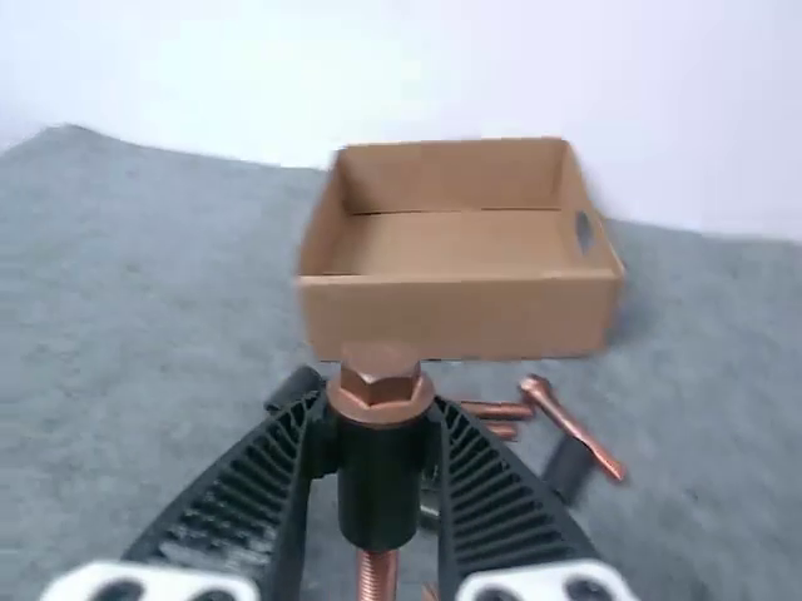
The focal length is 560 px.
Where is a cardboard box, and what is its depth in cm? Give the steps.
Location: (456, 321)
Opposite edges: (300, 256), (612, 245)
Span in pixels = √((612 - 300)² + (256 - 245)²) = 312 px
Physical span ≈ 19.8 cm
Depth = focal length × physical span / span in pixels = 560 × 19.8 / 312 = 35.5 cm
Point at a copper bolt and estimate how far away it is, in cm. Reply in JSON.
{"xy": [379, 387], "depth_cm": 11.2}
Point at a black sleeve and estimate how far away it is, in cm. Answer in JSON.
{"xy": [376, 481], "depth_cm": 12.1}
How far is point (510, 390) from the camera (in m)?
0.333
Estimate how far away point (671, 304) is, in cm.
37.4
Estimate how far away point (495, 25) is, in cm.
43.4
